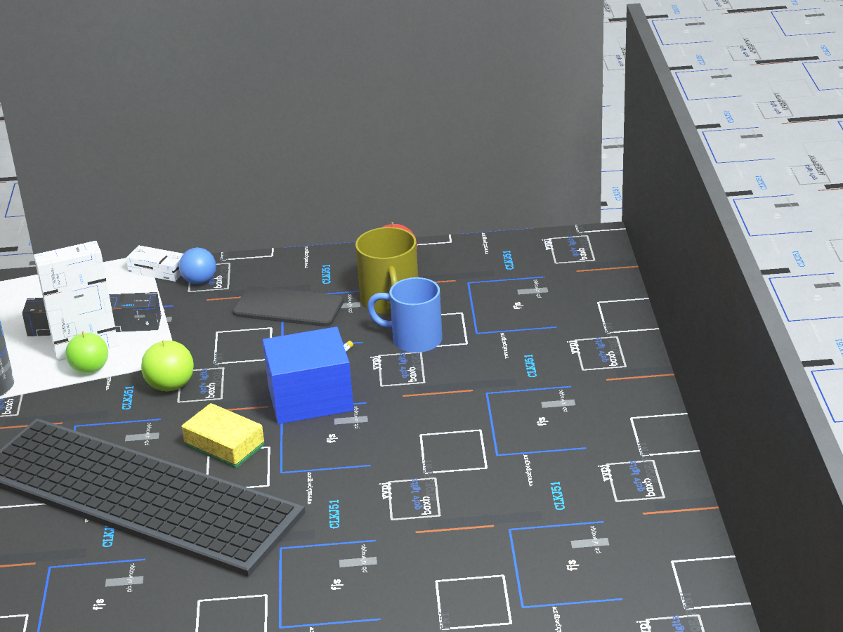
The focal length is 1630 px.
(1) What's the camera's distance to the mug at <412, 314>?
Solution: 2.30m.
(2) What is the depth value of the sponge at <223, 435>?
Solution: 2.14m.
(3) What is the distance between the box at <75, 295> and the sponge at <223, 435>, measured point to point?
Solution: 0.35m.
